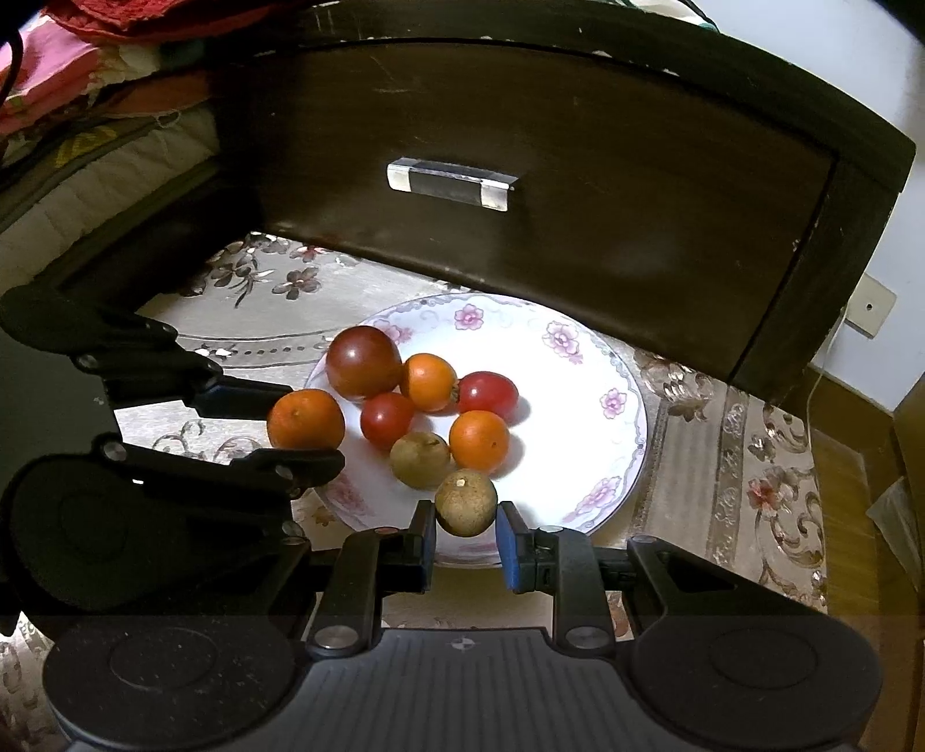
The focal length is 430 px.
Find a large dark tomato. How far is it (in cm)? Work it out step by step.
Position in the image: (363, 362)
Edge pixels: (351, 327), (373, 396)
Size in pixels = √((373 - 351)² + (396 - 327)²) = 72 px
Real size ≈ 3.8 cm
Depth = focal length × real size / size in pixels = 430 × 3.8 / 72 = 22.7 cm
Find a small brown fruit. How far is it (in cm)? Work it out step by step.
Position in the image: (466, 502)
Edge pixels: (459, 536), (472, 470)
Size in pixels = √((472 - 459)² + (536 - 470)²) = 67 px
Real size ≈ 2.3 cm
Depth = focal length × real size / size in pixels = 430 × 2.3 / 67 = 14.8 cm
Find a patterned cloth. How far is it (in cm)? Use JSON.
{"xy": [723, 463], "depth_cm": 23.0}
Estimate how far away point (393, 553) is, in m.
0.098
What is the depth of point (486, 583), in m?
0.186
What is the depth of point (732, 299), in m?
0.228
